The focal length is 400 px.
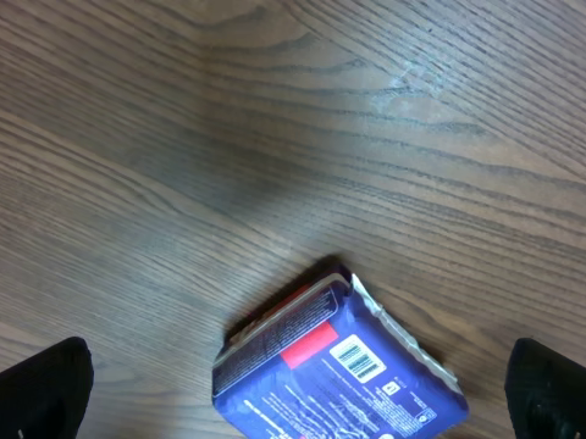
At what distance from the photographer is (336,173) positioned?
25.1cm

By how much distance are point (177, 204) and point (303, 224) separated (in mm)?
84

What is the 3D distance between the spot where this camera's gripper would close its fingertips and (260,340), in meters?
0.171

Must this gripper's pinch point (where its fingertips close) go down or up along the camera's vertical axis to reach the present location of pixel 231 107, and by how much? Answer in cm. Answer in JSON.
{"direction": "up", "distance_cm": 10.1}

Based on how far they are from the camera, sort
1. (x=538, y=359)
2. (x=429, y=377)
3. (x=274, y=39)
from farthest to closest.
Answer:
(x=429, y=377) → (x=274, y=39) → (x=538, y=359)

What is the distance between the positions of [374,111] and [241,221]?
0.358ft

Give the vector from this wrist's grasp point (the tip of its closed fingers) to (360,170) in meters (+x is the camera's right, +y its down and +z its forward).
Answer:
(0.044, -0.065, 0.154)

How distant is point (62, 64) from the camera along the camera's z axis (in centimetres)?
23.0

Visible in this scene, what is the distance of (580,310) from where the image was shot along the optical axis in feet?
0.927

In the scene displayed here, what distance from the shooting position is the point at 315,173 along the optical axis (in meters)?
0.251

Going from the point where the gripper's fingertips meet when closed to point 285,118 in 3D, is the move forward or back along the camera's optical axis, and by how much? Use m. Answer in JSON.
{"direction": "forward", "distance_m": 0.144}

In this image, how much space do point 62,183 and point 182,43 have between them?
12.1cm

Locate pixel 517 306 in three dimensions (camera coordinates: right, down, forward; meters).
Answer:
(0.161, 0.063, 0.283)

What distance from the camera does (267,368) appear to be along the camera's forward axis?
0.795 feet

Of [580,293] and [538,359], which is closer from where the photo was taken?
[538,359]

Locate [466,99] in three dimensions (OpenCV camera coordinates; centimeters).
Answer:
(10.2, -7.0, 23.2)

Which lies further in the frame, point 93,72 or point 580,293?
point 580,293

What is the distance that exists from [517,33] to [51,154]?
0.286m

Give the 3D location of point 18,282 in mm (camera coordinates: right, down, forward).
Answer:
(-201, 46, 287)

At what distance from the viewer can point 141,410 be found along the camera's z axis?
0.331 metres

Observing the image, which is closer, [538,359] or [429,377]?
[538,359]

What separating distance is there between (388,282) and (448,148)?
0.324 ft

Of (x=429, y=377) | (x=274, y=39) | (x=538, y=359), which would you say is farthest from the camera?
(x=429, y=377)

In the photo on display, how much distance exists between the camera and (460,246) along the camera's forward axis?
10.50 inches

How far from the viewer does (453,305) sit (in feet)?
0.932

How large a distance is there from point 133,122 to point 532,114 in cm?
24.0

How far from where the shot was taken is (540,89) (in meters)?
0.228
